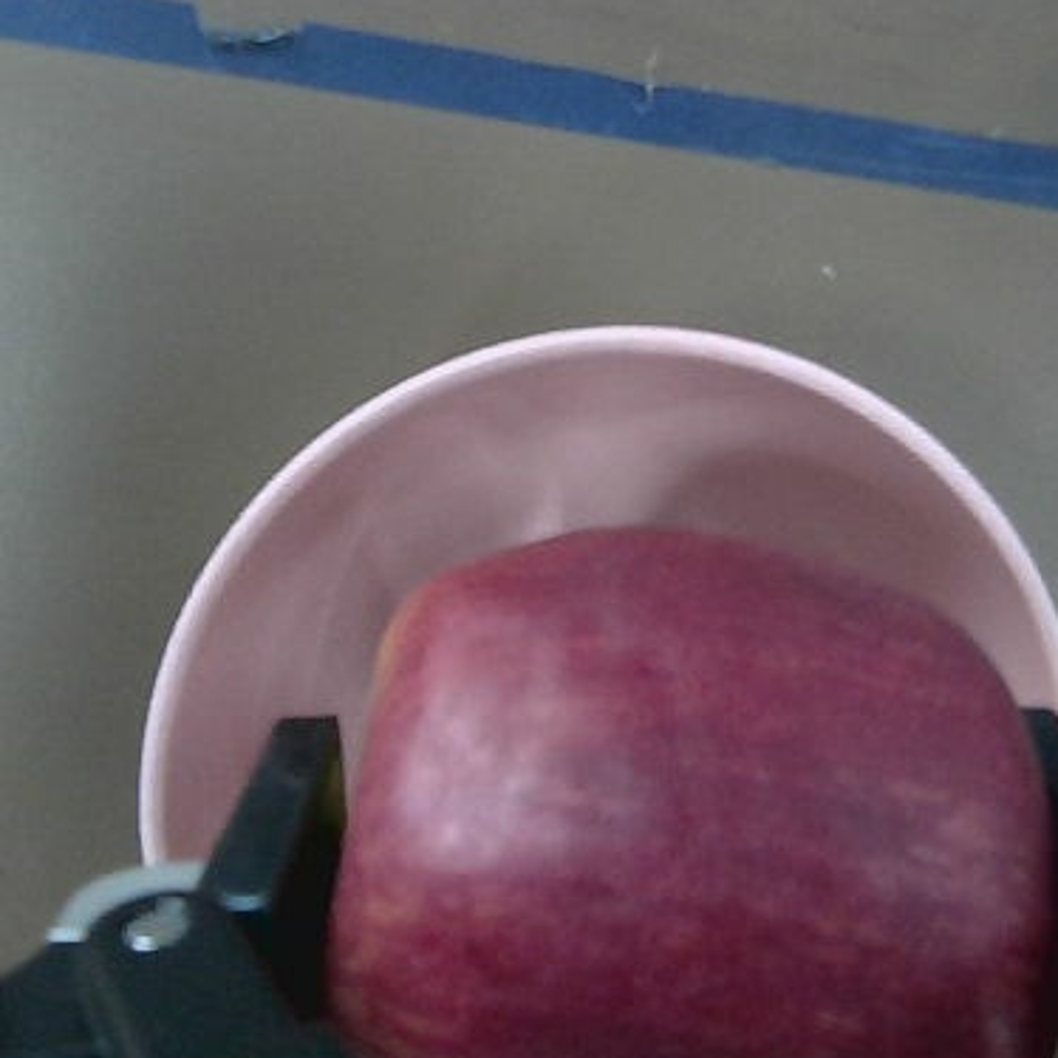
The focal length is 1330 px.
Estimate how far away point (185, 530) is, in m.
0.216
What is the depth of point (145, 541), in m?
0.216
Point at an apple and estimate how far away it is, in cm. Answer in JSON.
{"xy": [697, 878], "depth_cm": 10.9}
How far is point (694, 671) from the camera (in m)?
0.119
